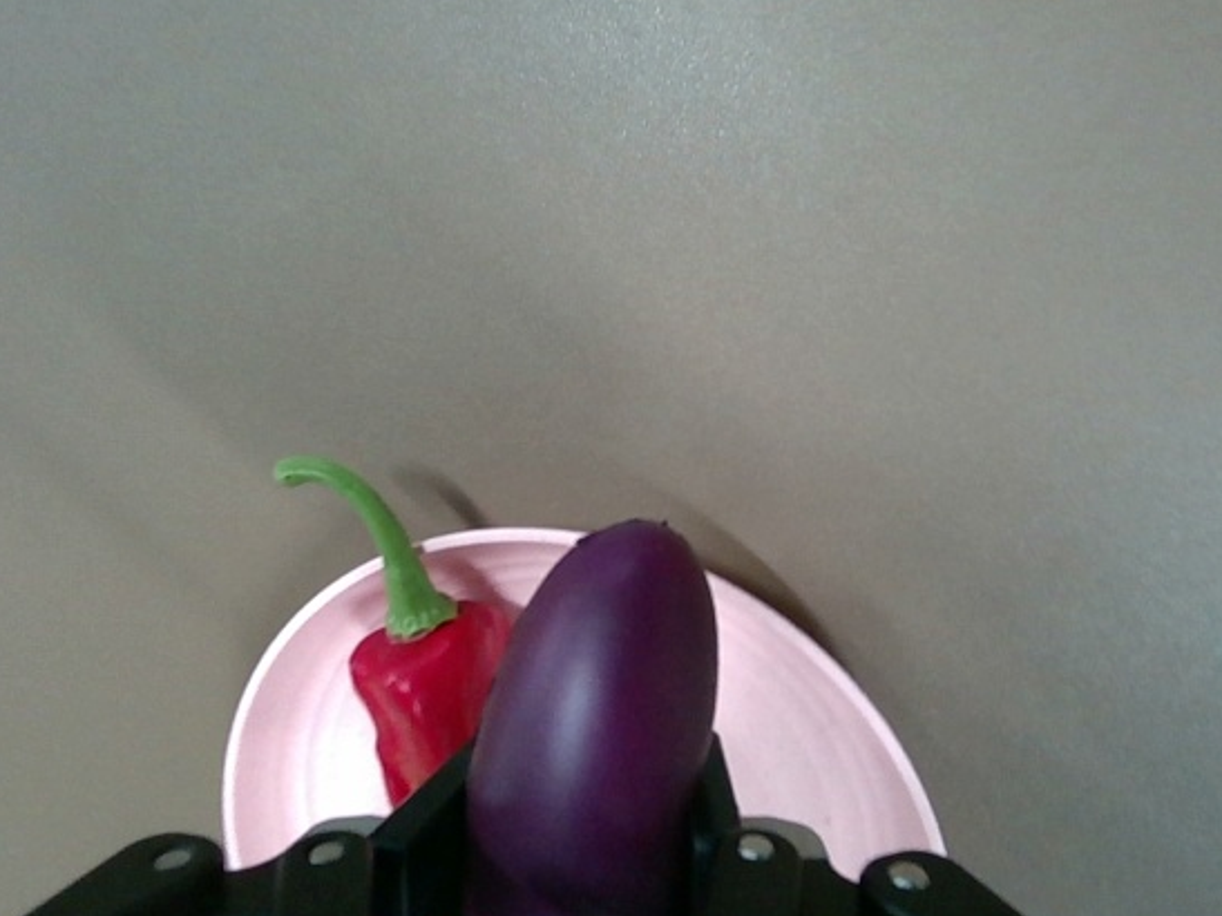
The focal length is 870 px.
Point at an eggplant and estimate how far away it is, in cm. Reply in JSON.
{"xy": [597, 722], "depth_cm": 12.1}
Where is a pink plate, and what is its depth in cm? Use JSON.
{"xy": [816, 756], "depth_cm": 22.4}
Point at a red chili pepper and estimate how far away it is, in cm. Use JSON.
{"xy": [423, 671], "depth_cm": 20.8}
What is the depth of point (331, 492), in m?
0.25
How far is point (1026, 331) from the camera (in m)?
0.20
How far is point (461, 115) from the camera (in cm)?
21.6
